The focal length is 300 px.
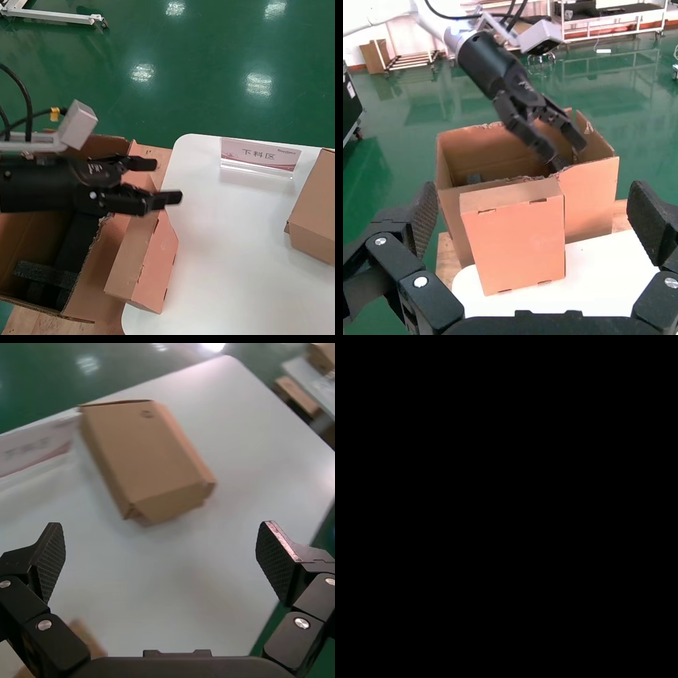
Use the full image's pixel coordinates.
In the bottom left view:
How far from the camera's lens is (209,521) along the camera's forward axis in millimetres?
643

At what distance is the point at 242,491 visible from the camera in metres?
0.74

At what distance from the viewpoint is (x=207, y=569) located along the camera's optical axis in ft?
1.89

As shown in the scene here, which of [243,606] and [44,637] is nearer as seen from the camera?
[44,637]

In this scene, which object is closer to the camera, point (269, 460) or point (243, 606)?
point (243, 606)

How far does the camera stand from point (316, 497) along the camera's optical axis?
84.7 cm

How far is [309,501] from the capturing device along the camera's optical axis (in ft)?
2.71

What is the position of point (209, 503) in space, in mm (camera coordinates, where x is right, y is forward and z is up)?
(88, 669, 16)

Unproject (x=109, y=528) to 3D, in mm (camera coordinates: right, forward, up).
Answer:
(-103, 532, -32)

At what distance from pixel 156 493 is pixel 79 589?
0.654 feet

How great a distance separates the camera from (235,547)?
63.4cm

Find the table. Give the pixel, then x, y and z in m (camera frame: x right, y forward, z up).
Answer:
(154, 581), at (-0.023, 0.517, -0.121)

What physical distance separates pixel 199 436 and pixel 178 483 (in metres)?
0.27

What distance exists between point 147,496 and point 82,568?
158mm

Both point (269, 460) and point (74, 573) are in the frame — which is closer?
point (74, 573)

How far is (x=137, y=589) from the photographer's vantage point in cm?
49.6

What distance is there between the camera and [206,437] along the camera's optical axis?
790mm

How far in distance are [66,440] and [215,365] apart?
68.8 centimetres
